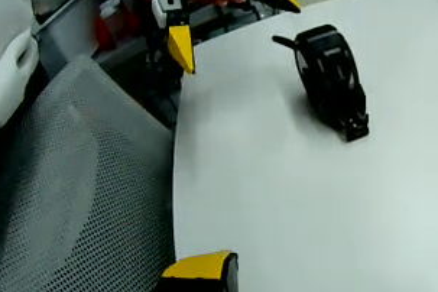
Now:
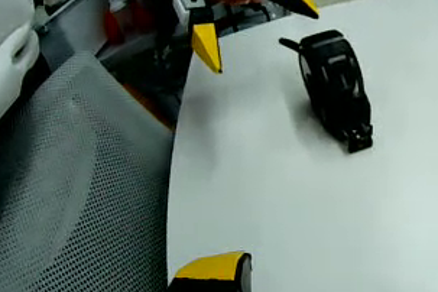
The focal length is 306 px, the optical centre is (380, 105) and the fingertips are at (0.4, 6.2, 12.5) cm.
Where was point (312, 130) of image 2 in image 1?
[310, 122]
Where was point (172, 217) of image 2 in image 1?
[180, 215]
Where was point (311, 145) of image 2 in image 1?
[309, 136]
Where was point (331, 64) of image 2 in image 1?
[327, 56]
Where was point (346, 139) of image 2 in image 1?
[343, 128]
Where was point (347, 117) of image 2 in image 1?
[344, 108]
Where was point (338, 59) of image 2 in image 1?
[334, 52]
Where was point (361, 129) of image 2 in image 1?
[358, 118]
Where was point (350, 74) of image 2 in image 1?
[345, 66]
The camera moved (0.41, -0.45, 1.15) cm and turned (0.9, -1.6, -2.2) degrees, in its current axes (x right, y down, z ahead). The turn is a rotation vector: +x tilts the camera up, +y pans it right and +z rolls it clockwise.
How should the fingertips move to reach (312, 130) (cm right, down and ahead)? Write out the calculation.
Match in image 1: (310, 122)
Lens distortion: small
With the camera's turn undone = (310, 122) rotated by (-0.9, 1.6, 2.2) degrees = (318, 124)
Shift in x = 318 − 312 = 6 px, too small to triangulate
Depth by eye ≈ 29.8 cm
Right of the camera = (x − centre x) × depth ÷ focal length = (312 − 380) × 29.8 ÷ 306 = -6.6 cm
Down from the camera = (y − centre y) × depth ÷ focal length = (130 − 105) × 29.8 ÷ 306 = 2.4 cm
Offset = (right, down, depth) − fingertips = (-6.6, 2.4, 29.8) − (0.4, 6.2, 12.5) = (-7.0, -3.8, 17.3) cm
Between the fingers? no
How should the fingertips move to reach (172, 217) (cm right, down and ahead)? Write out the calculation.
Match in image 1: (180, 215)
Lens distortion: too large to triangulate
Depth by eye ≈ 21.4 cm
Right of the camera ≈ -18.5 cm
Down from the camera ≈ 10.0 cm
Offset = (right, down, depth) − fingertips = (-18.5, 10.0, 21.4) − (0.4, 6.2, 12.5) = (-18.9, 3.8, 8.9) cm
Between the fingers? no
